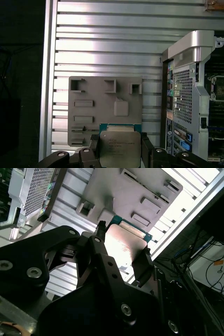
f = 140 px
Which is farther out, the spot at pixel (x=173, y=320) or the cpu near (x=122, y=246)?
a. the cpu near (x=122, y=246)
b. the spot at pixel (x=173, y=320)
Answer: a
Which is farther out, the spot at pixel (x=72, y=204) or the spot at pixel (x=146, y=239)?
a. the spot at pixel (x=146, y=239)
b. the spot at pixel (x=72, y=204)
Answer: b
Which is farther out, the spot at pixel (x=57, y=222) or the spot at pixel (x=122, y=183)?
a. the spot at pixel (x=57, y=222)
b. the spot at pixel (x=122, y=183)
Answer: a
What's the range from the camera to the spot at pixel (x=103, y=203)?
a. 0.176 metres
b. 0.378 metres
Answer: b
